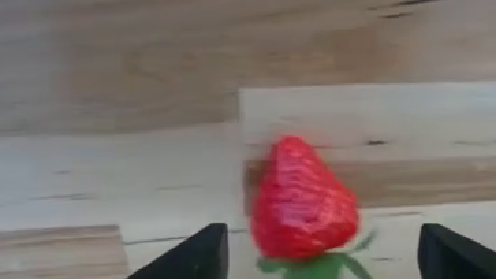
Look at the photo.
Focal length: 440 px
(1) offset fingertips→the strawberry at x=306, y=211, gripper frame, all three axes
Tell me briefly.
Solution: Head 0.007 m left, 0.005 m up and 0.009 m forward.
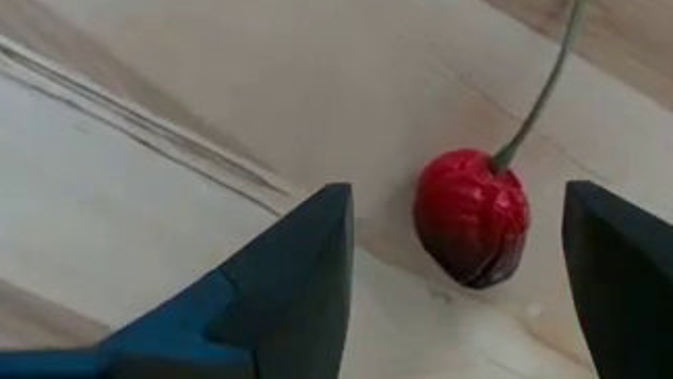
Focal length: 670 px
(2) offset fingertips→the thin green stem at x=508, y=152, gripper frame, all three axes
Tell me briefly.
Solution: Head 0.008 m right, 0.007 m up and 0.008 m forward.
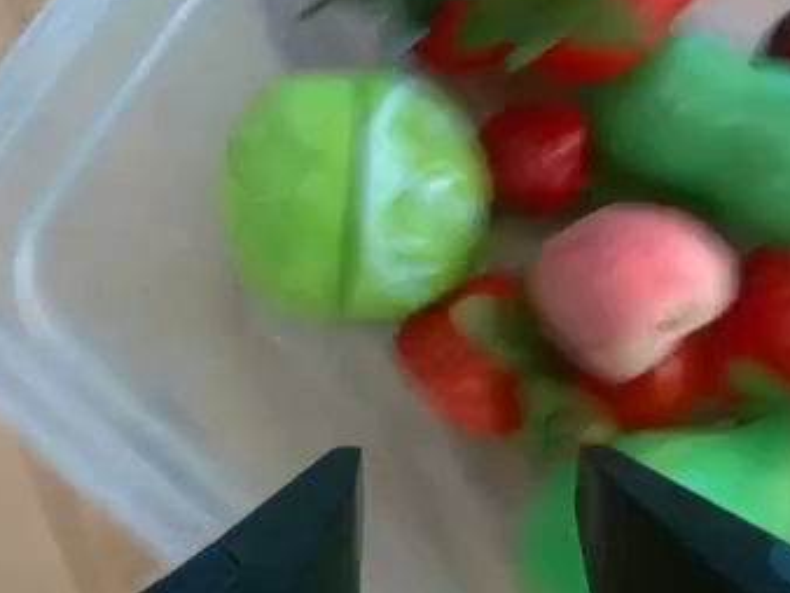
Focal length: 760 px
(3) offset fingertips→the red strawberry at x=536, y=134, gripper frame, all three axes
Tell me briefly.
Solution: Head 0.015 m right, 0.043 m up and 0.053 m forward.
